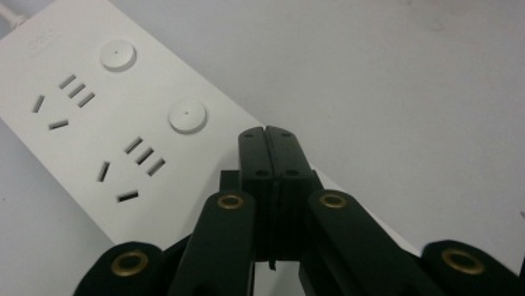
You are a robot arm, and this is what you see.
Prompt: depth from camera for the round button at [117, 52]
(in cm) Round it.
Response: Approx. 13 centimetres

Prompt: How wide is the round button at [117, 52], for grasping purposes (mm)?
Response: Approx. 14 millimetres

